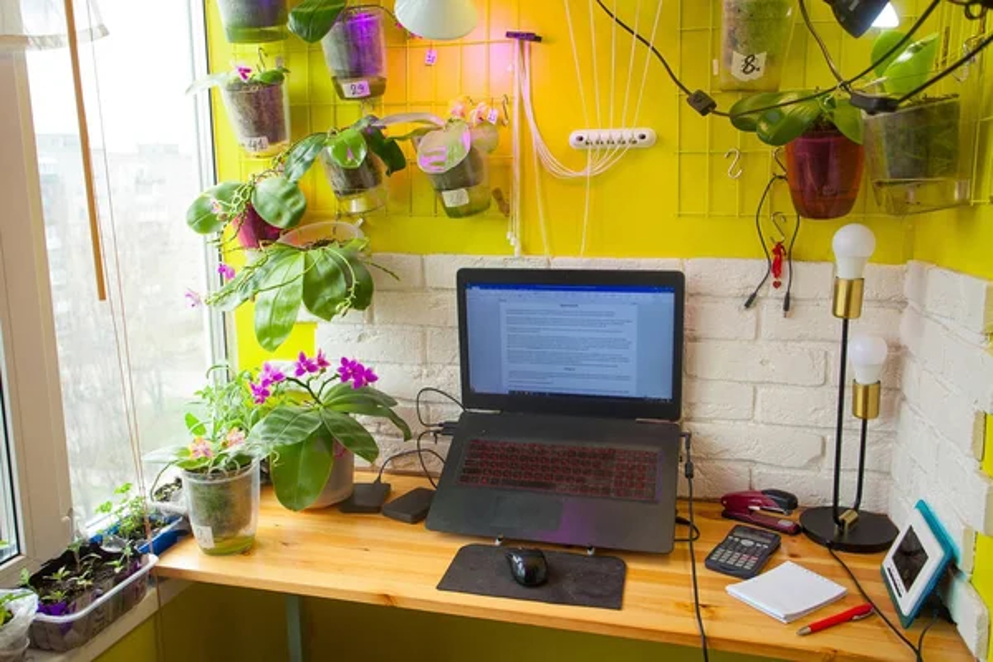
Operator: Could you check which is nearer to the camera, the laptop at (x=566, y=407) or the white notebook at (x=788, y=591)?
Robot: I'd say the white notebook.
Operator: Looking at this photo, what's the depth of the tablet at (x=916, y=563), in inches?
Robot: The depth is 70.6 in.
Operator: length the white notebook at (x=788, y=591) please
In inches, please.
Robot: Approximately 6.6 in.
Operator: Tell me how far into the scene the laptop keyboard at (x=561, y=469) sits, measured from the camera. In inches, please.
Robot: Around 82.0 in.
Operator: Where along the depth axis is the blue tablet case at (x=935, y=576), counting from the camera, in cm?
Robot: 172.3 cm.
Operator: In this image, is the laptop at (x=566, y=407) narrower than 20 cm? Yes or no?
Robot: No.
